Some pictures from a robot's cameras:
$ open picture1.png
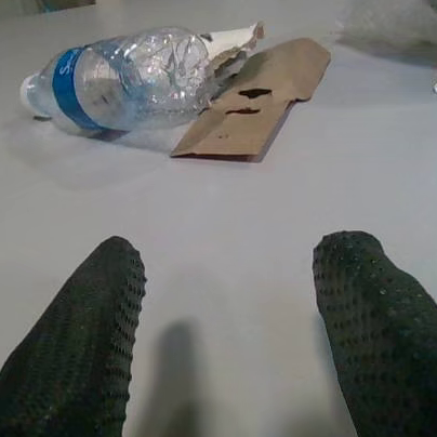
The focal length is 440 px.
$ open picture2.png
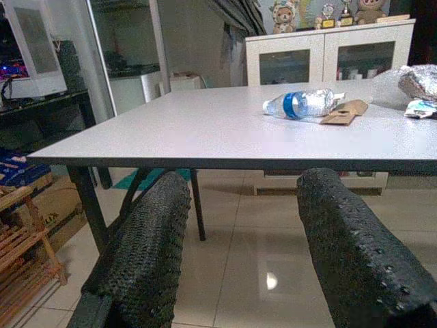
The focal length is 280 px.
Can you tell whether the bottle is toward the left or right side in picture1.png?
left
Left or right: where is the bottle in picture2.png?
right
